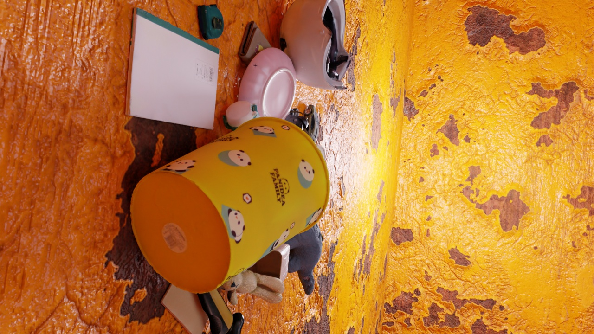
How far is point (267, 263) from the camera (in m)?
0.901
